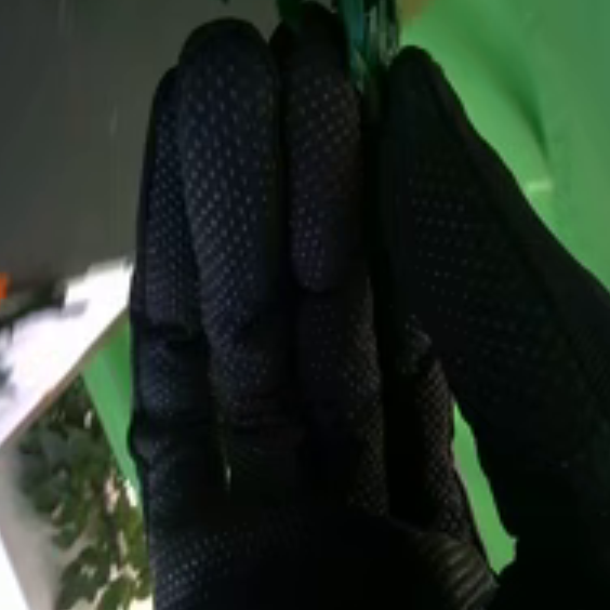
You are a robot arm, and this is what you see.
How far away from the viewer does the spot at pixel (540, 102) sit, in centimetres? 111.1
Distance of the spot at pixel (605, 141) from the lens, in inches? 43.3
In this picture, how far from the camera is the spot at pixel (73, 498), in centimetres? 280.4
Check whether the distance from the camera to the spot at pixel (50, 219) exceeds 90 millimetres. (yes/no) Yes.
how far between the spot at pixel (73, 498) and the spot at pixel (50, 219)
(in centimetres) 318.3
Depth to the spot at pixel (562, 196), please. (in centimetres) 111.9
